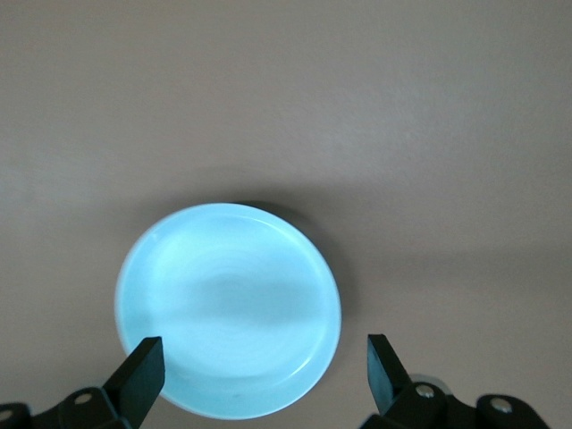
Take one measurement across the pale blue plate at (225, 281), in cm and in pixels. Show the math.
True span ≈ 18.9 cm
Opposite edges: (157, 223), (301, 396)
Span in pixels = √((301 - 157)² + (396 - 223)²) = 225 px
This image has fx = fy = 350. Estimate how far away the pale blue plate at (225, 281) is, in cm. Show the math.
Depth = focal length · true span / span in pixels = 350 · 18.9 / 225 = 29.4 cm
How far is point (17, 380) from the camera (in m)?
0.33
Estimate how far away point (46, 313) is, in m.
0.32
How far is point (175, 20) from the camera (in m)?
0.28
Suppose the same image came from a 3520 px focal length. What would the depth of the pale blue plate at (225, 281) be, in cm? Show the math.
Depth = focal length · true span / span in pixels = 3520 · 18.9 / 225 = 295.7 cm
